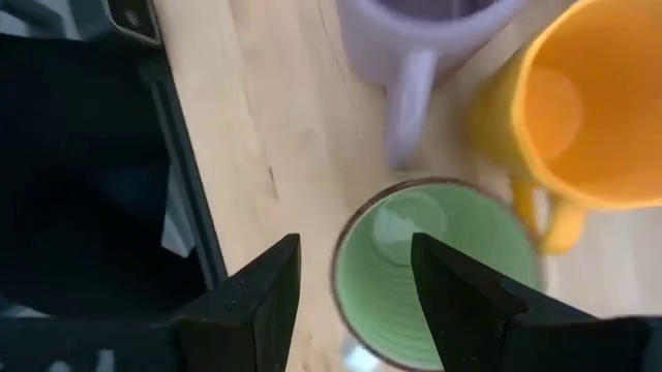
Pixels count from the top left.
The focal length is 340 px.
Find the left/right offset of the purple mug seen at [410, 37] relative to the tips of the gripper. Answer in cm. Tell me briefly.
2.1 cm to the right.
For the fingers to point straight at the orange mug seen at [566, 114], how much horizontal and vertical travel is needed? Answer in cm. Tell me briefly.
14.1 cm to the right and 2.5 cm up.
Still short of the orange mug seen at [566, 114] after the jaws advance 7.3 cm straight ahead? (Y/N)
Y.
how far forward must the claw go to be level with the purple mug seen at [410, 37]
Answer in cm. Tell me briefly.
I'd say 4.6 cm.
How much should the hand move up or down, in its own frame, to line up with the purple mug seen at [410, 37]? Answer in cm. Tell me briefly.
Should be 6.5 cm up.
